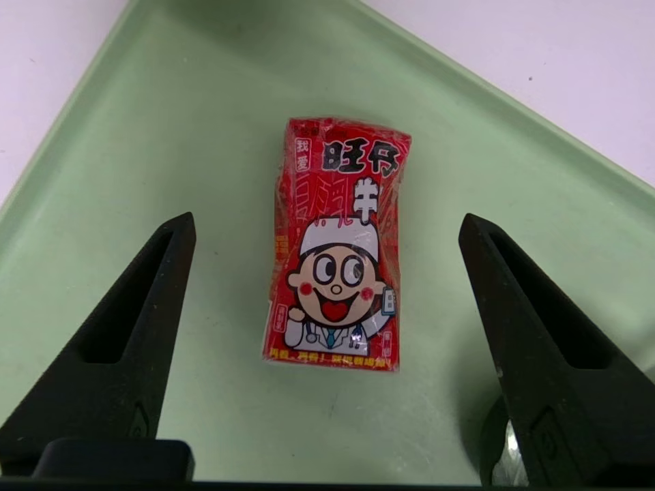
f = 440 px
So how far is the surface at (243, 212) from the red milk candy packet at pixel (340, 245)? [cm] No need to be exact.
About 5 centimeters

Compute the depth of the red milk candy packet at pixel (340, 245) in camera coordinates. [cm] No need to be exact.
About 15 centimeters

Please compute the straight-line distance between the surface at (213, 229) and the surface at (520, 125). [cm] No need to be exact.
About 13 centimeters

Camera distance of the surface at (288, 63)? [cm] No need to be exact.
About 19 centimeters

